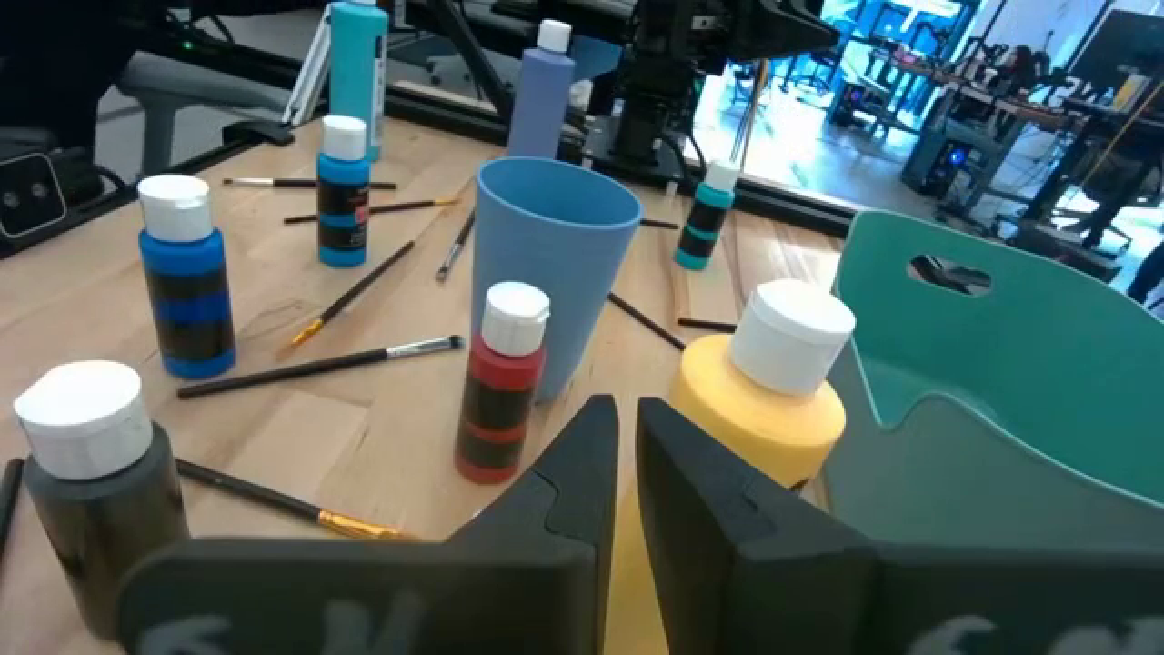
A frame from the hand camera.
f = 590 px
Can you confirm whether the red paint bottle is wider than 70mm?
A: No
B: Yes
A
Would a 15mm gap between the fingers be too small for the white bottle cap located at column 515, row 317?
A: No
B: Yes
B
